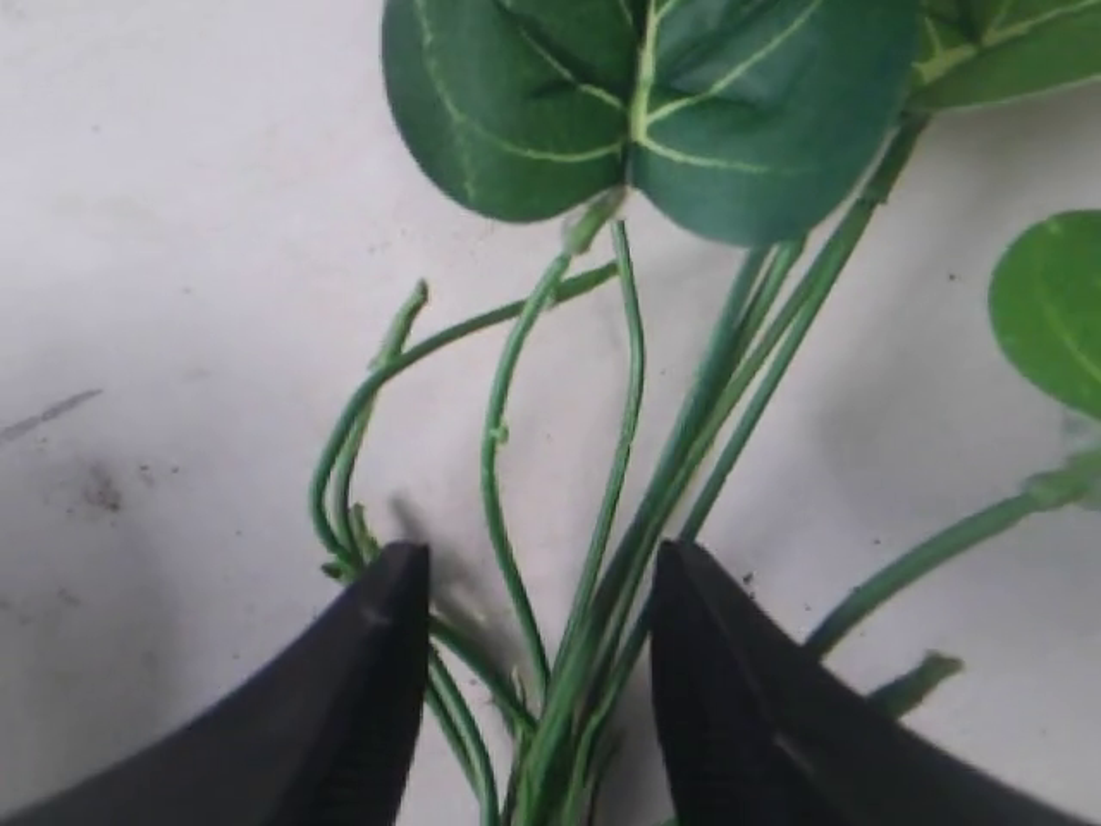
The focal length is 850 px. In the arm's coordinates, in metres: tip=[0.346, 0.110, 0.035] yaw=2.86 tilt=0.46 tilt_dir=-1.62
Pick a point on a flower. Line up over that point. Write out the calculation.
Flower: pixel (606, 518)
Going straight down, the gripper lands at: (571, 557)
Offset right in the picture: about 0.008 m
Offset up in the picture: about 0.009 m
Picture right, in the arm's axes = (cos(yaw), sin(yaw)) = (cos(2.86), sin(2.86)) = (-0.961, 0.278)
Picture up, in the arm's axes = (-sin(yaw), cos(yaw)) = (-0.278, -0.961)
Move = offset right * picture right + offset up * picture up = 0.008 * (-0.961, 0.278) + 0.009 * (-0.278, -0.961) = (-0.010, -0.006) m
Goal = tip + move = (0.346, 0.110) + (-0.010, -0.006) = (0.336, 0.104) m
Length of the move = sqrt((-0.010)^2 + (-0.006)^2) = 0.012 m
Lined up before the move (within 0.02 m)? 0.012 < 0.02, so yes
